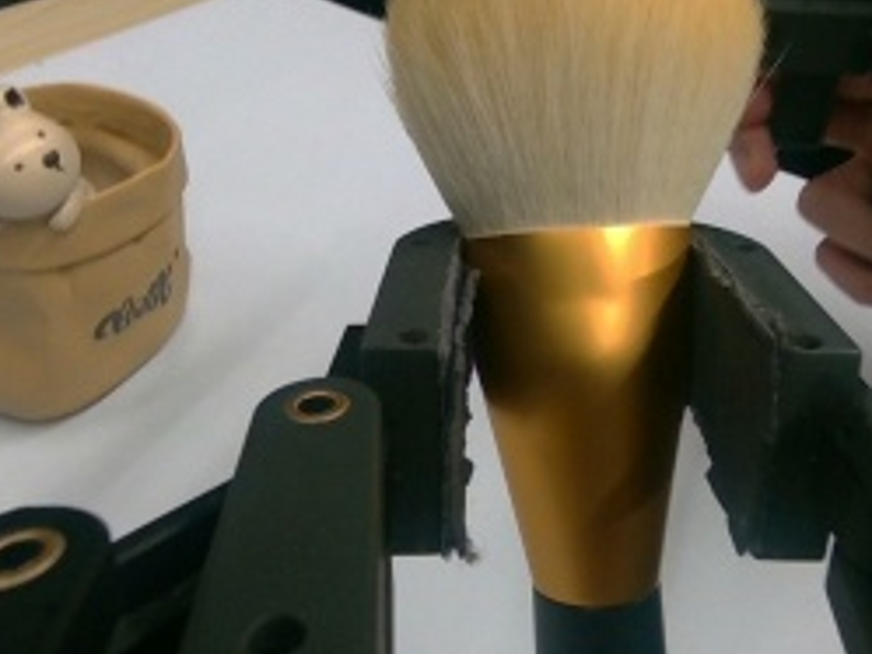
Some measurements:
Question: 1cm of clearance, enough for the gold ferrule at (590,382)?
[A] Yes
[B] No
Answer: B

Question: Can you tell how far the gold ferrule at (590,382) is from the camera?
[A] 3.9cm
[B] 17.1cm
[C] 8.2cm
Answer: C

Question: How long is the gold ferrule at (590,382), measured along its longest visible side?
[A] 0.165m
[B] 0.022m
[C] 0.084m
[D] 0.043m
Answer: D

